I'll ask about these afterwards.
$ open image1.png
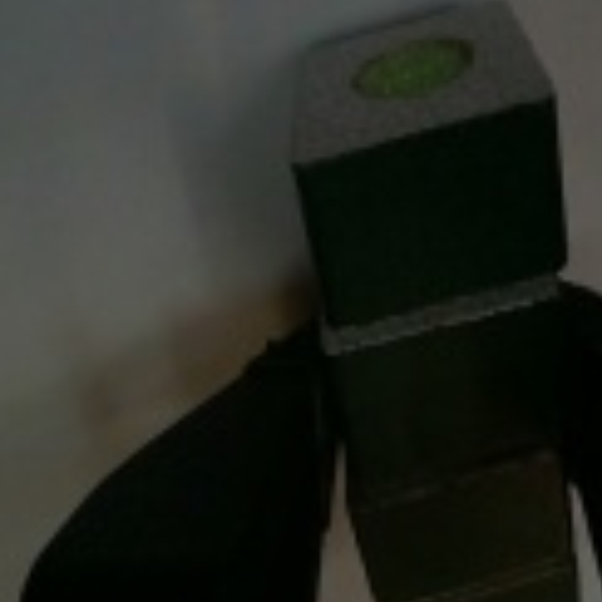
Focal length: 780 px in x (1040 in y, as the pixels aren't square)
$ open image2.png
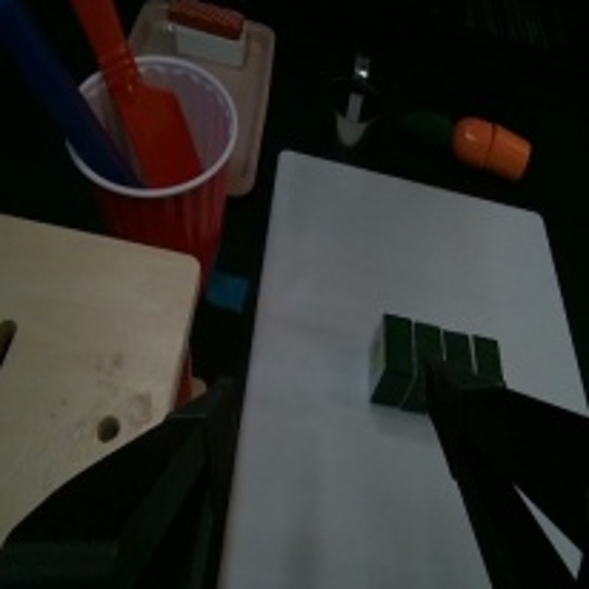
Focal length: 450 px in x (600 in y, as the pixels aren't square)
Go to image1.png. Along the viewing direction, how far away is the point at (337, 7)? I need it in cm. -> Around 14 cm
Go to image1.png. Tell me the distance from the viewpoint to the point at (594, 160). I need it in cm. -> Around 16 cm
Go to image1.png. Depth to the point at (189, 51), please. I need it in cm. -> Around 14 cm
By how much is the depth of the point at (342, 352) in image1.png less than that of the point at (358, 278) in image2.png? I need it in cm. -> 25 cm
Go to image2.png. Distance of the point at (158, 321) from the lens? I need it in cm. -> Around 21 cm
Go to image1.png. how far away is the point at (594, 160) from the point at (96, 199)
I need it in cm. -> Around 10 cm
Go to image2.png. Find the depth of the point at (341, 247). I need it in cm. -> Around 38 cm
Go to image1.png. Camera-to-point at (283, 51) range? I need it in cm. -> Around 14 cm
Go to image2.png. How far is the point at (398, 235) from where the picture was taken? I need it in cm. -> Around 39 cm
